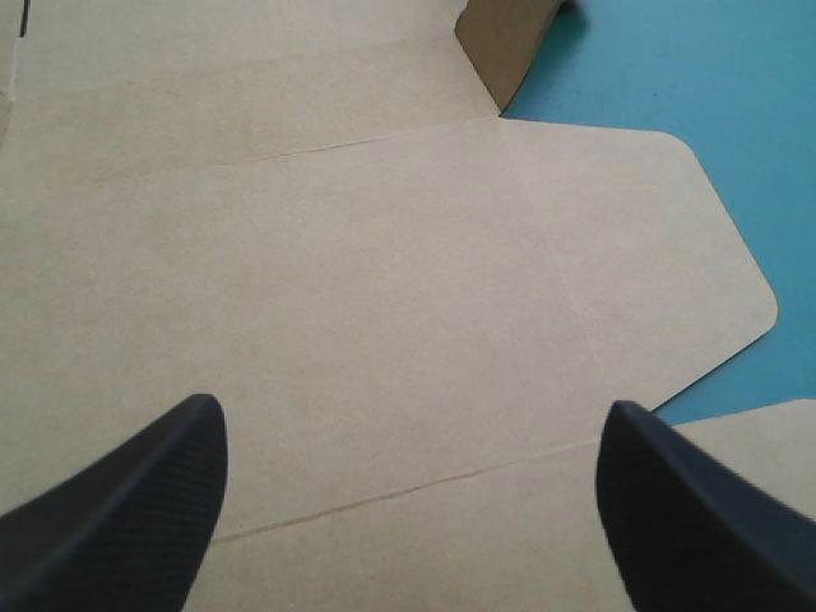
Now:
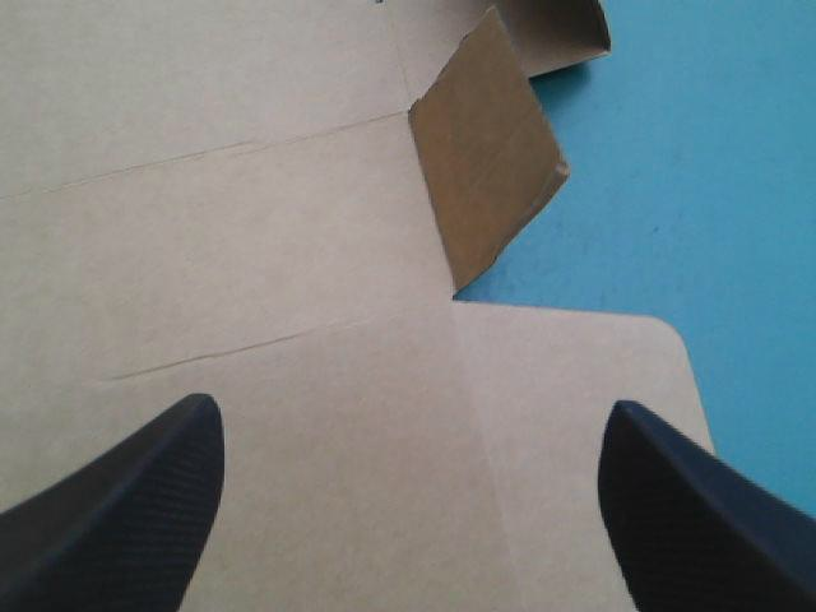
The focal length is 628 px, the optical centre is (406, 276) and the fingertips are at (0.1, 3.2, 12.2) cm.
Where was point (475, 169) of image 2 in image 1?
[511, 13]
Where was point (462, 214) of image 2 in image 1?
[502, 53]
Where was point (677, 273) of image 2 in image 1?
[677, 119]
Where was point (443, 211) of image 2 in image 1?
[486, 66]
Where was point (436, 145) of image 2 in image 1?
[479, 24]
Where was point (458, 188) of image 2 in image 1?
[498, 36]
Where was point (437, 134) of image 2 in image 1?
[480, 16]
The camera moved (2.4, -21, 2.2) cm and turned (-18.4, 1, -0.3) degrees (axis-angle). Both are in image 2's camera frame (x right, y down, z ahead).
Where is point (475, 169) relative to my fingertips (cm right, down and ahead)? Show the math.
Same point in image 1: (511, 13)
Lens distortion: small
Without the rotation = (511, 13) rotated by (18.4, -1, 0.3) degrees = (524, -270)
Disparity in y = -270 − 169 = -439 px
Pixels from centre = -270 − 276 = -546 px
Depth = (focal length × move down − pixels from centre × move ahead) / disparity = (628 × (-21) − (-546) × 2.2) / (-439) = (-13188 − (-1201.2)) / (-439) = -11986.8 / (-439) = 27.3 cm
Right of the camera = (x − centre x) × depth / focal length = (475 − 406) × 27.3 / 628 = 3.0 cm
Down from the camera = (y − centre y) × depth / focal length = (169 − 276) × 27.3 / 628 = -4.7 cm
From the fingertips = (right, down, depth) − fingertips = (3.0, -4.7, 27.3) − (0.1, 3.2, 12.2) = (2.9, -7.9, 15.1) cm
Between the fingers? no
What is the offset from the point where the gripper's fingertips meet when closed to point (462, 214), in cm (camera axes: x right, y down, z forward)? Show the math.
Same point in image 1: (502, 53)
Lens distortion: small
Without the rotation = (502, 53) rotated by (18.4, -1, 0.3) degrees = (510, -212)
Disparity in y = -212 − 214 = -426 px
Pixels from centre = -212 − 276 = -488 px
Depth = (focal length × move down − pixels from centre × move ahead) / disparity = (628 × (-21) − (-488) × 2.2) / (-426) = (-13188 − (-1073.6)) / (-426) = -12114.4 / (-426) = 28.4 cm
Right of the camera = (x − centre x) × depth / focal length = (462 − 406) × 28.4 / 628 = 2.5 cm
Down from the camera = (y − centre y) × depth / focal length = (214 − 276) × 28.4 / 628 = -2.8 cm
From the fingertips = (right, down, depth) − fingertips = (2.5, -2.8, 28.4) − (0.1, 3.2, 12.2) = (2.4, -6.0, 16.2) cm
Between the fingers? no
